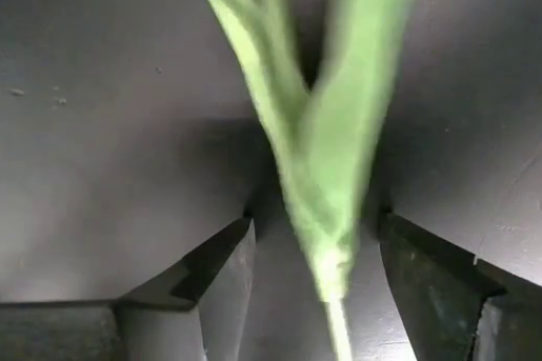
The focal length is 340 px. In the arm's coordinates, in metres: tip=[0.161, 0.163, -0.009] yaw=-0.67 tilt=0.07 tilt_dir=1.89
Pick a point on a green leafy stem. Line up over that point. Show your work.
Green leafy stem: pixel (317, 160)
Going straight down, the gripper lands at: (326, 229)
Offset right in the image ≈ -0.004 m
Offset up in the image ≈ 0.024 m
Image right, in the arm's axes = (cos(yaw), sin(yaw)) = (cos(-0.67), sin(-0.67)) = (0.784, -0.621)
Image up, in the arm's axes = (-sin(yaw), cos(yaw)) = (0.621, 0.784)
Move = offset right × image right + offset up × image up = -0.004 × (0.784, -0.621) + 0.024 × (0.621, 0.784) = (0.012, 0.021) m
Target = tip + move = (0.161, 0.163) + (0.012, 0.021) = (0.173, 0.184) m
Length of the move = √(0.012² + 0.021²) = 0.024 m
Already lined up (within 0.02 m)? 0.024 ≥ 0.02, so no
